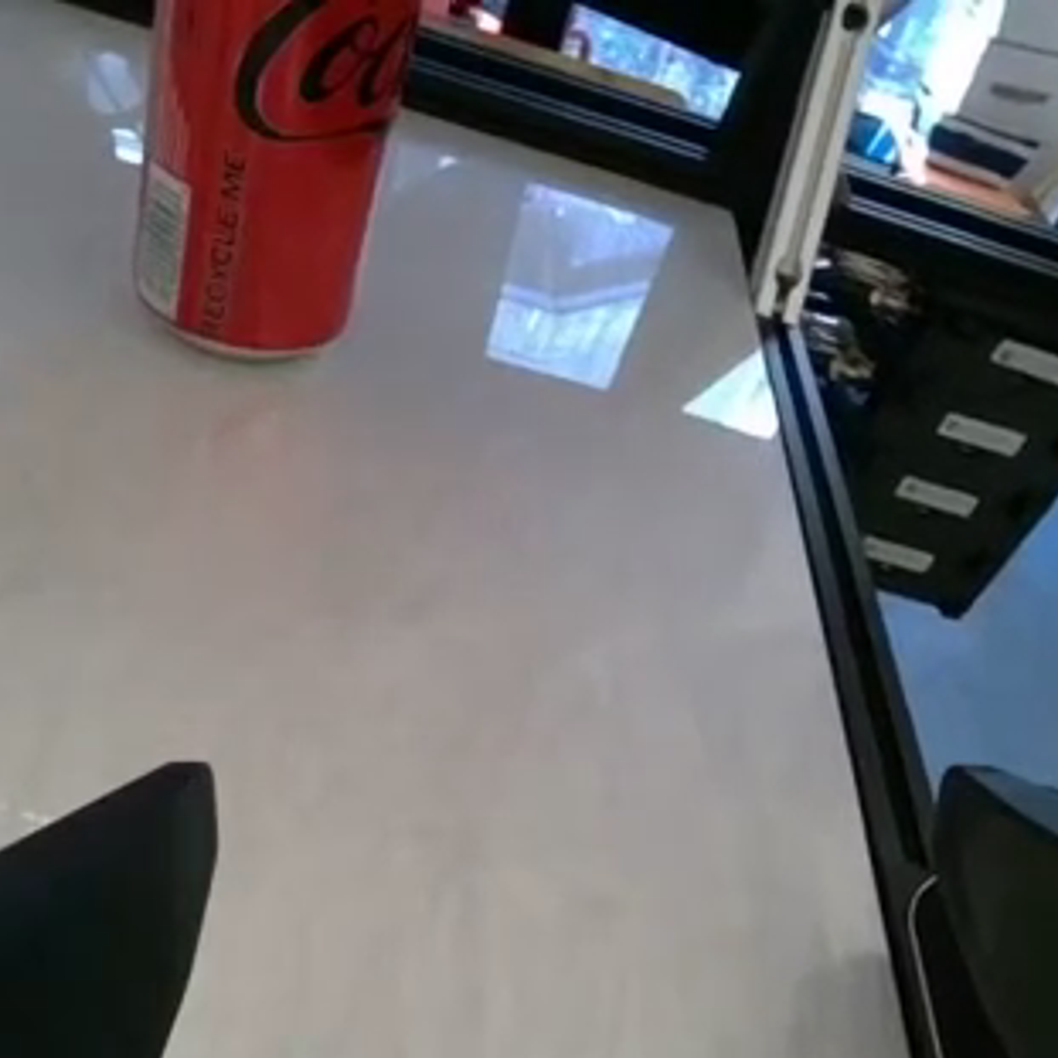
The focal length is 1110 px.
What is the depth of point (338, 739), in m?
0.234
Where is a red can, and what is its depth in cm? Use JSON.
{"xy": [273, 69], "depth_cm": 26.6}
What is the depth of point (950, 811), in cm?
10.2
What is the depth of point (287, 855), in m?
0.211
